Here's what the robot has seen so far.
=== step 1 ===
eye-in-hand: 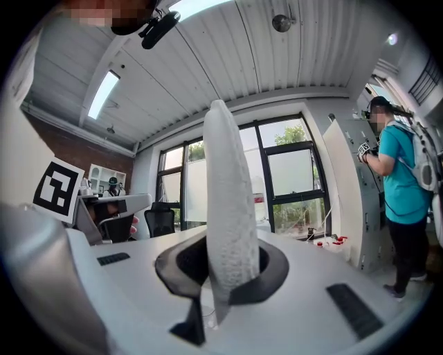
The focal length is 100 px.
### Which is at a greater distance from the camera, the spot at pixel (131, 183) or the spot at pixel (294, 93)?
spot at pixel (131, 183)

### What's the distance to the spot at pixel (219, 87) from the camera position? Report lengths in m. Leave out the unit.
1.43

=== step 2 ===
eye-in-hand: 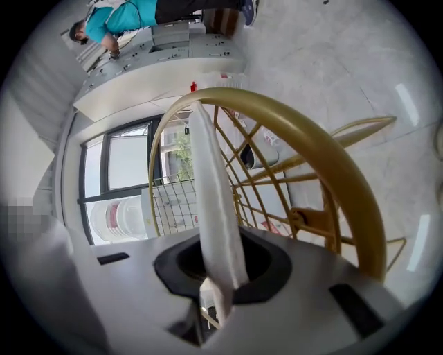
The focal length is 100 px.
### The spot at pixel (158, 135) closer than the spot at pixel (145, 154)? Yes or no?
Yes.

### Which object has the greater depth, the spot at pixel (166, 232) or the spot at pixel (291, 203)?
spot at pixel (291, 203)

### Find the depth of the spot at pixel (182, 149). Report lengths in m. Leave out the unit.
1.28

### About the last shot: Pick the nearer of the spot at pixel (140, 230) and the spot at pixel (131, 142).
spot at pixel (140, 230)

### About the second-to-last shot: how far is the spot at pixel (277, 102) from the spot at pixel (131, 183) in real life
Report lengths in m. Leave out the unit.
4.19

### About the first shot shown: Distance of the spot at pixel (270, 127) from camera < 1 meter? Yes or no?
No.

